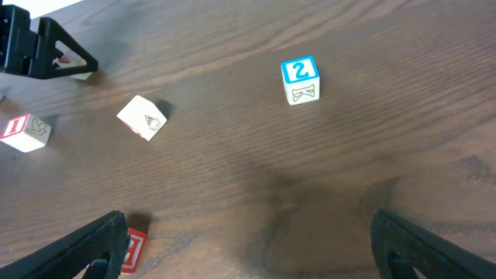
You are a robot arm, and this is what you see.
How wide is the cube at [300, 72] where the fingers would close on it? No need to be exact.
3 centimeters
